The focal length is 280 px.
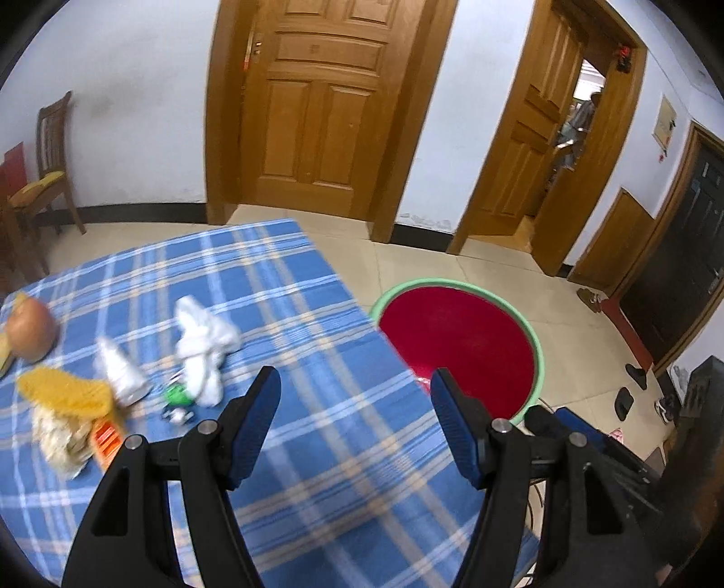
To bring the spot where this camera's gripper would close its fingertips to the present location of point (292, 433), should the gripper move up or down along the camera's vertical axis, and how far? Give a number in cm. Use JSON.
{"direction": "down", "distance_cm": 7.1}

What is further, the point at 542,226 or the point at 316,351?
the point at 542,226

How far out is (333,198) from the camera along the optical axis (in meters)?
1.503

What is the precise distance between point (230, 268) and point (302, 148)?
1.247 metres

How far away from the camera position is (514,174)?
5.066 feet

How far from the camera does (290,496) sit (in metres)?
0.160

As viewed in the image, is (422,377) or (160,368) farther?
(422,377)

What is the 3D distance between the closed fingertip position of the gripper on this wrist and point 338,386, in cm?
11.6

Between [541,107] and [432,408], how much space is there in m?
1.947

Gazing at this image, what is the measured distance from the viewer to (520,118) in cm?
118.3

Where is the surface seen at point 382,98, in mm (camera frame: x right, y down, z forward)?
(116, -992, 1113)

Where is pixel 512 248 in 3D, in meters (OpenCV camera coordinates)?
(1.166, -0.385, 1.850)

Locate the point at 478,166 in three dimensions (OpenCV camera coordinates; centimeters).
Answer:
(59.1, -65.7, 117.4)

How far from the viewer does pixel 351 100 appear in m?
1.120

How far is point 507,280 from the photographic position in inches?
59.38

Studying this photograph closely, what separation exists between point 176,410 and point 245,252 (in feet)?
0.746

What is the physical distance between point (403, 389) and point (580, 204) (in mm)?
1991

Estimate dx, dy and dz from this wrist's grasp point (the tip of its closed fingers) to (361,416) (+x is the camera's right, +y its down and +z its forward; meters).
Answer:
(0.002, 0.064, 0.090)

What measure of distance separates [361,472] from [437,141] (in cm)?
129.5

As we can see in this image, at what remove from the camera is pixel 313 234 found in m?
1.399

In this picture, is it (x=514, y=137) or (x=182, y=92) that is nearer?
(x=182, y=92)

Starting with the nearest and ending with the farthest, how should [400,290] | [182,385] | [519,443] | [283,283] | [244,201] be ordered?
[519,443] < [182,385] < [283,283] < [400,290] < [244,201]

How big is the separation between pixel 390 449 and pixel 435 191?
1314mm

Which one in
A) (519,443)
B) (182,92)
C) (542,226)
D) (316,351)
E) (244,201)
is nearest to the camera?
(519,443)

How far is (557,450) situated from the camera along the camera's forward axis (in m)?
0.060

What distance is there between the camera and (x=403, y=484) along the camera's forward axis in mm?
182

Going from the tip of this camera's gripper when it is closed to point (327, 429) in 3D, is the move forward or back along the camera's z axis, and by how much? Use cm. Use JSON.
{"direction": "forward", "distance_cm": 7.6}
